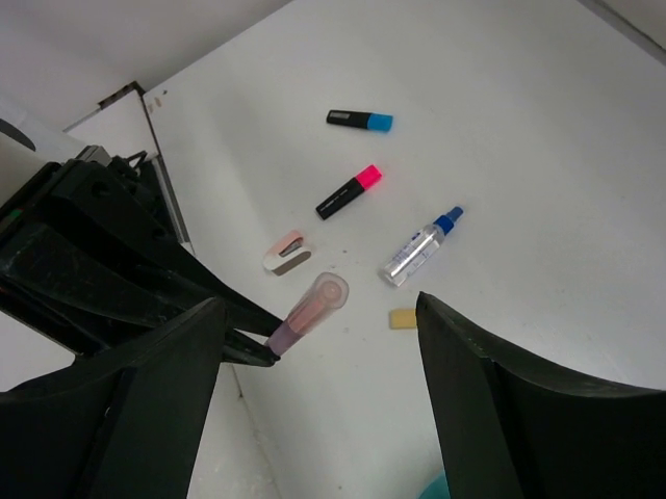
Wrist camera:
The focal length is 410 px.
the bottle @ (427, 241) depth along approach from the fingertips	25.8 cm
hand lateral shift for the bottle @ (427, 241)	12.1 cm right
